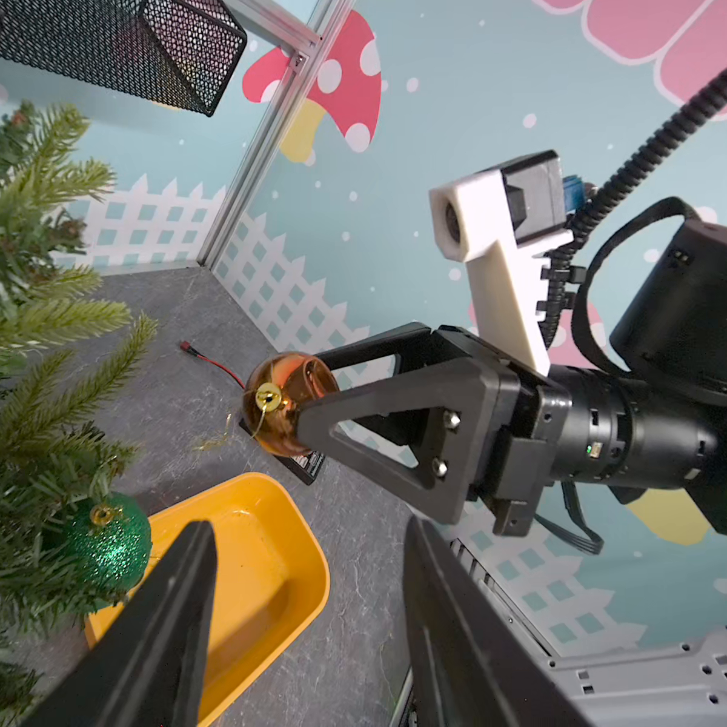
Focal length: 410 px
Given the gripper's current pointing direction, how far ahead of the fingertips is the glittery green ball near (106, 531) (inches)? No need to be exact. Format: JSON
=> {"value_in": 3}
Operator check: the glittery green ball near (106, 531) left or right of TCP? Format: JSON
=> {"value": "left"}
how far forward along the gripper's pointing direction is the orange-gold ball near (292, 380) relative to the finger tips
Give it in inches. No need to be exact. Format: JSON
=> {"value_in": 4}
